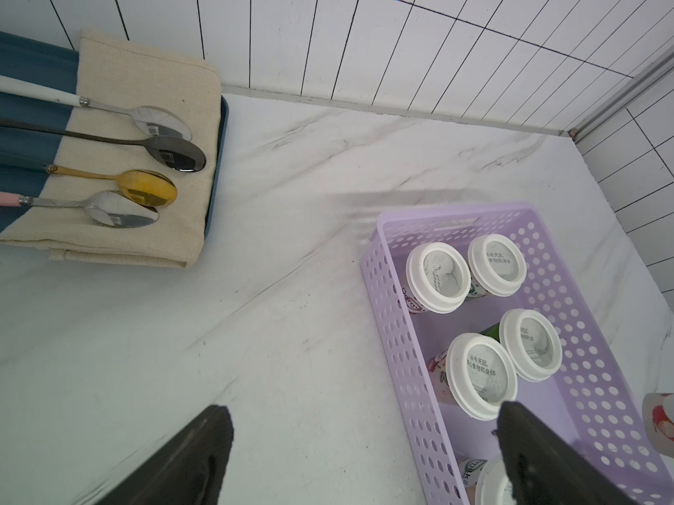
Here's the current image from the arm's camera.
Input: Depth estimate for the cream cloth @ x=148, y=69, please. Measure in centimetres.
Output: 33.6 cm.
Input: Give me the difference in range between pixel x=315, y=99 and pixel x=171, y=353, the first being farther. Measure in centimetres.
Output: 19.2 cm.
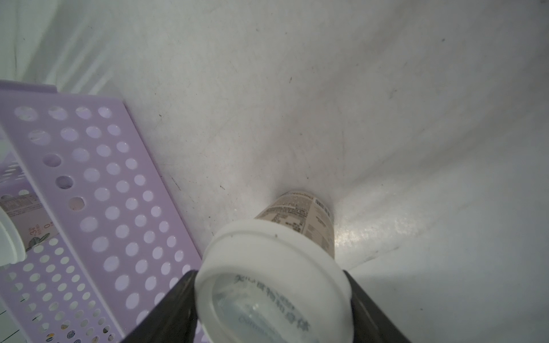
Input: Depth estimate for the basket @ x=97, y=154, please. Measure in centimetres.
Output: 15.0 cm.
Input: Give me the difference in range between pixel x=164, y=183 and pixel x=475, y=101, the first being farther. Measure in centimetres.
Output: 9.7 cm.
